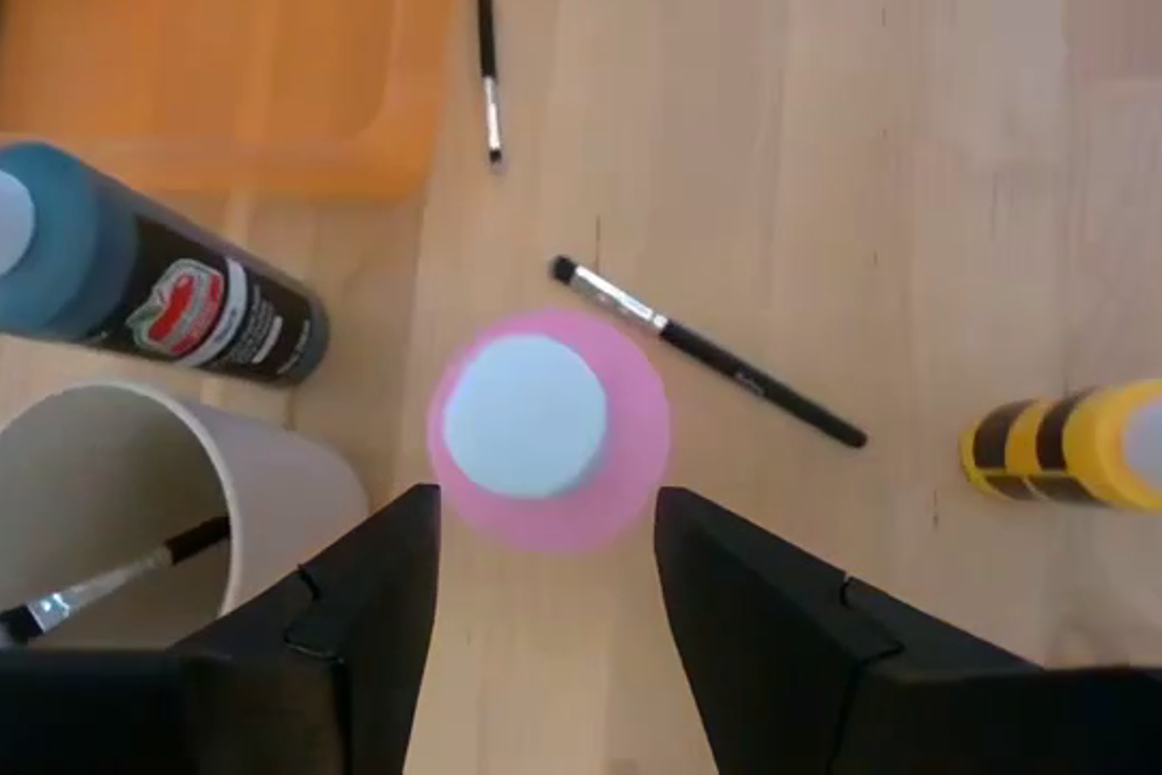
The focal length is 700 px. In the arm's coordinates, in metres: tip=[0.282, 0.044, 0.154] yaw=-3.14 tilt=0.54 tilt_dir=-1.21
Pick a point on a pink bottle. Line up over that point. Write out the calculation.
Pink bottle: at (551, 433)
Going straight down, the gripper lands at: (556, 514)
Error right in the picture ≈ 0.000 m
Error up in the picture ≈ 0.013 m
Picture right, in the arm's axes = (cos(yaw), sin(yaw)) = (cos(-3.14), sin(-3.14)) = (-1.000, -0.002)
Picture up, in the arm's axes = (-sin(yaw), cos(yaw)) = (0.002, -1.000)
Move = error right × picture right + error up × picture up = 0.000 × (-1.000, -0.002) + 0.013 × (0.002, -1.000) = (0.000, -0.013) m
Goal = tip + move = (0.282, 0.044) + (0.000, -0.013) = (0.282, 0.031) m
Distance to move = √(0.000² + (-0.013)²) = 0.013 m
Lined up before the move (within 0.02 m)? 0.013 < 0.02, so yes
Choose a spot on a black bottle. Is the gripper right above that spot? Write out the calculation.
Black bottle: at (91, 259)
Going straight down, the gripper lands at: (556, 514)
Error right in the picture ≈ -0.116 m
Error up in the picture ≈ 0.062 m
Picture right, in the arm's axes = (cos(yaw), sin(yaw)) = (cos(-3.14), sin(-3.14)) = (-1.000, -0.002)
Picture up, in the arm's axes = (-sin(yaw), cos(yaw)) = (0.002, -1.000)
Move = error right × picture right + error up × picture up = -0.116 × (-1.000, -0.002) + 0.062 × (0.002, -1.000) = (0.116, -0.062) m
Goal = tip + move = (0.282, 0.044) + (0.116, -0.062) = (0.398, -0.018) m
Distance to move = √(0.116² + (-0.062)²) = 0.132 m
Lined up (within 0.02 m)? 0.132 ≥ 0.02, so no
